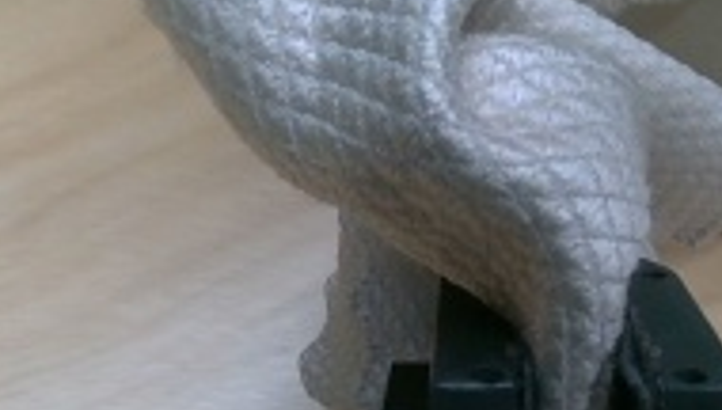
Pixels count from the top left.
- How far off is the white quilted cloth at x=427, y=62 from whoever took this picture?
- 7.7 cm
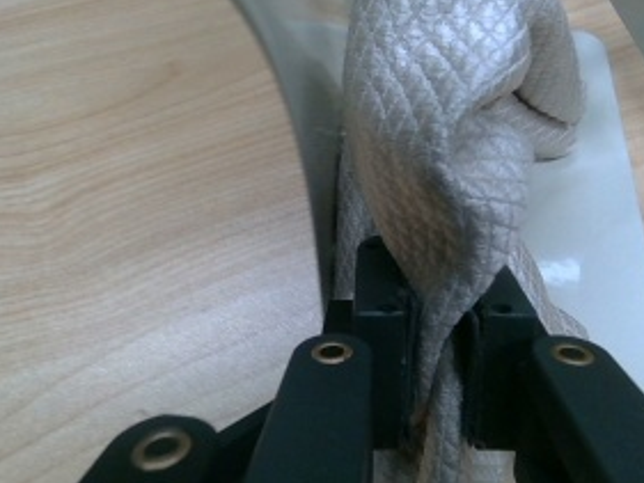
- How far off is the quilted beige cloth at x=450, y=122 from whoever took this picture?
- 7.4 cm
